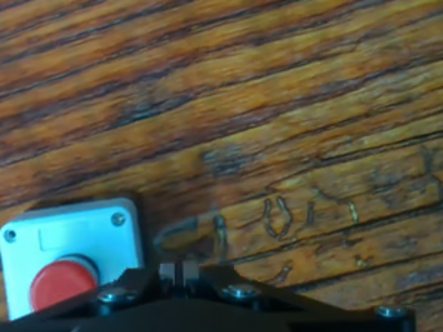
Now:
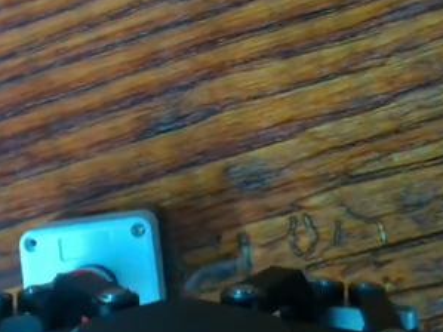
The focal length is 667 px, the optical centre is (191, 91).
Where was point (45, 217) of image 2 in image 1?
[21, 205]
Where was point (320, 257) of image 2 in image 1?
[294, 237]
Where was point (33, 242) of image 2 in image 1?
[12, 233]
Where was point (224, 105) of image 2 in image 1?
[198, 92]
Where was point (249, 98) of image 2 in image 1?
[223, 85]
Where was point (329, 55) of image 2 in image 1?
[301, 42]
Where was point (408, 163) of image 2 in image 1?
[377, 146]
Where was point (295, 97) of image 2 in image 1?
[268, 83]
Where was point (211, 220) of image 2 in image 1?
[187, 204]
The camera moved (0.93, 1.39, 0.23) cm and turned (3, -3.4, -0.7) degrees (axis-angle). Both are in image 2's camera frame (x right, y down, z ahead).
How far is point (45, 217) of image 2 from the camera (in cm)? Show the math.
In image 1: (21, 205)
Lens distortion: small
Without the rotation = (21, 205) rotated by (-3, 3.4, 0.7) degrees = (59, 238)
Parallax in y = 238 - 217 = 21 px
Pixels from centre = 238 - 91 = 147 px
Depth = (focal length × move down - pixels from centre × move ahead) / parallax = (667 × 1.39 - 147 × 0.23) / 21 = (927.13 - 33.81) / 21 = 893.32 / 21 = 42.5 cm
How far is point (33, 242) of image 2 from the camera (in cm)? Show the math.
In image 1: (12, 233)
Lens distortion: small
Without the rotation = (12, 233) rotated by (-3, 3.4, 0.7) degrees = (50, 266)
Parallax in y = 266 - 242 = 24 px
Pixels from centre = 266 - 91 = 175 px
Depth = (focal length × move down - pixels from centre × move ahead) / parallax = (667 × 1.39 - 175 × 0.23) / 24 = (927.13 - 40.25) / 24 = 886.88 / 24 = 37.0 cm
